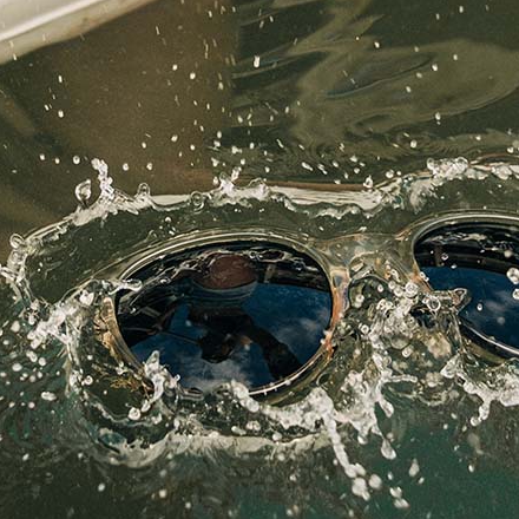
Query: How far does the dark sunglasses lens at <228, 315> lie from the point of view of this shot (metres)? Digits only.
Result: 0.519
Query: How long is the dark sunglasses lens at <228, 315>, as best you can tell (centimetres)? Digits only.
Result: 5.5
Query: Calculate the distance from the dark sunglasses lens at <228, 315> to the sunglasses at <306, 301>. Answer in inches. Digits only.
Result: 0.9
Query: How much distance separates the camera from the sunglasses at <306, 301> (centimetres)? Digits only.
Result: 52.7
